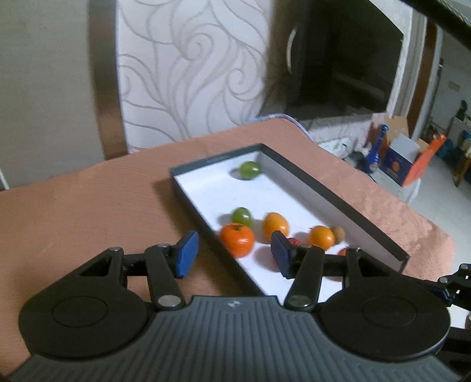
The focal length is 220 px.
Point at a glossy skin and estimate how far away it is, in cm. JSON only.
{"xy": [238, 238], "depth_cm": 22.2}
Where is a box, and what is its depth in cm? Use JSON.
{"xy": [406, 159], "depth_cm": 101.7}
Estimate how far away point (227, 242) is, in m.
0.22
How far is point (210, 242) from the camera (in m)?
0.24
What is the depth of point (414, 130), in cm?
212.4
